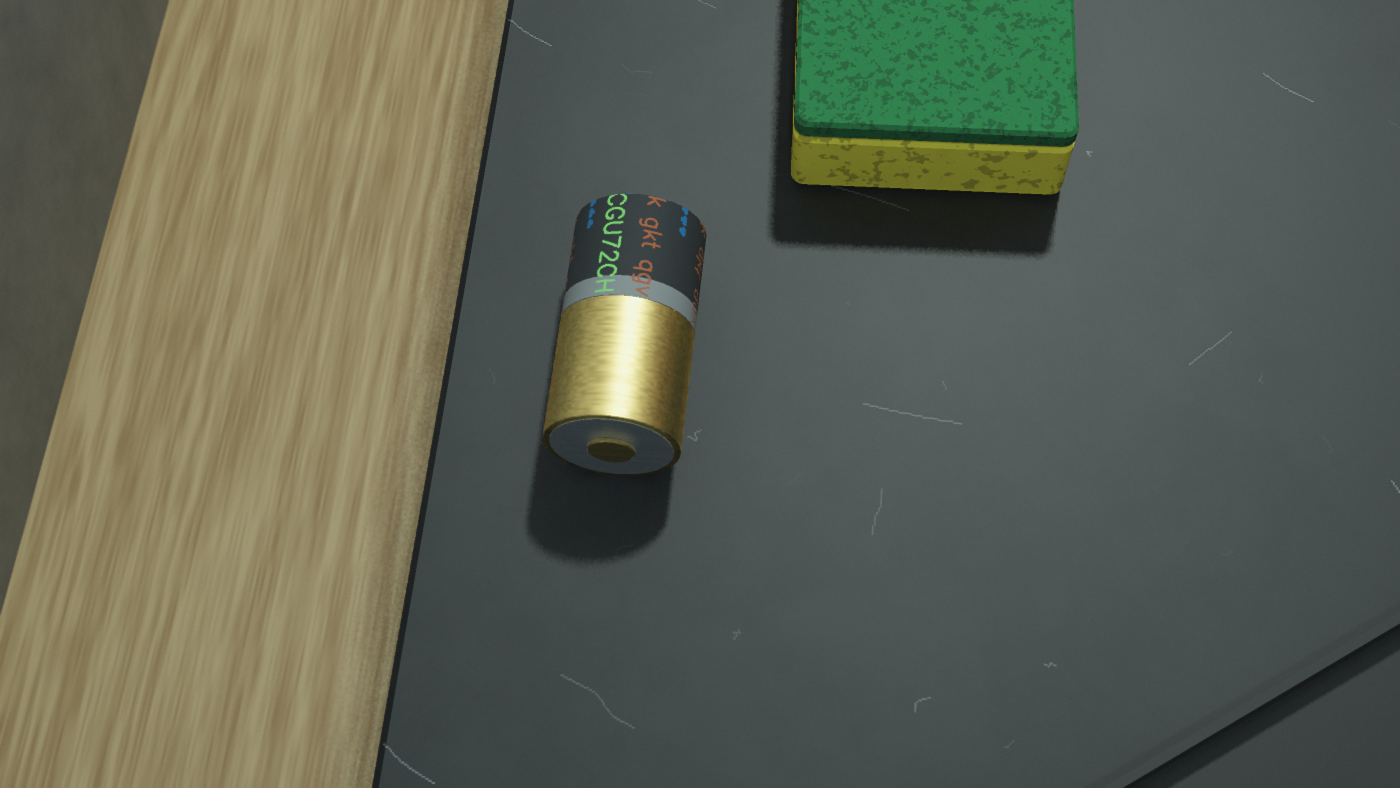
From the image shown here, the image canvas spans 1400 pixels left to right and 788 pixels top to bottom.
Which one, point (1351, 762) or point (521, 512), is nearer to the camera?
point (1351, 762)

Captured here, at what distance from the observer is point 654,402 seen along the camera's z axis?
0.448m

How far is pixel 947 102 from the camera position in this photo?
487mm

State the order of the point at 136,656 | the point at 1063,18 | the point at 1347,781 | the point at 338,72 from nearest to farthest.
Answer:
1. the point at 1347,781
2. the point at 1063,18
3. the point at 136,656
4. the point at 338,72

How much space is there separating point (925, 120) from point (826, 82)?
2.7 cm

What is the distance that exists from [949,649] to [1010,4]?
169mm

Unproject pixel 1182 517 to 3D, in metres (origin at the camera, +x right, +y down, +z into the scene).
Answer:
(0.116, 0.030, 0.466)

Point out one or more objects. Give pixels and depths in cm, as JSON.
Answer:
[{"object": "battery", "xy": [626, 336], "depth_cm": 45.2}]

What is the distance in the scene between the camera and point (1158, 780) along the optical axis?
0.434 m

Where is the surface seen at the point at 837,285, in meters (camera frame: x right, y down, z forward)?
(0.035, -0.028, 0.496)

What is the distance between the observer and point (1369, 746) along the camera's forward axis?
437 millimetres

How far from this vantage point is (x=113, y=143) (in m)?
1.234

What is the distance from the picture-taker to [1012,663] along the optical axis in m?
0.450

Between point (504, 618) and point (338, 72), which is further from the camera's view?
point (338, 72)

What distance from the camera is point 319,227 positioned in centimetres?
123.4

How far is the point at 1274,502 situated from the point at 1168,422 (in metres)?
0.032

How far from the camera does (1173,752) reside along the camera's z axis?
429mm

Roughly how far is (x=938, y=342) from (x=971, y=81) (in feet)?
0.219
